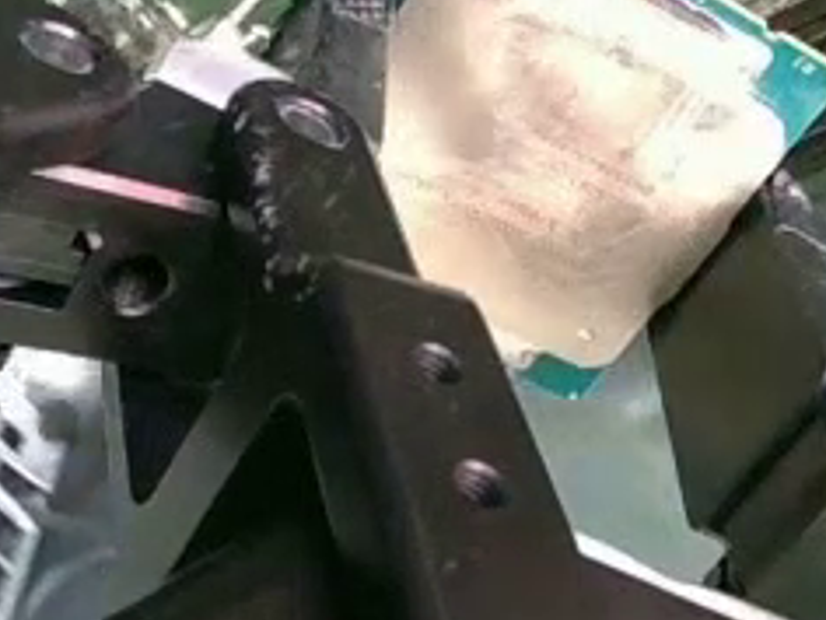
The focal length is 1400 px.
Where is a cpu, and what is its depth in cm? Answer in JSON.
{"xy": [575, 145], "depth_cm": 14.3}
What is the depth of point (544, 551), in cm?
7.6
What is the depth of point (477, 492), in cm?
8.0
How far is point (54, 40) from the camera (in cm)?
10.4
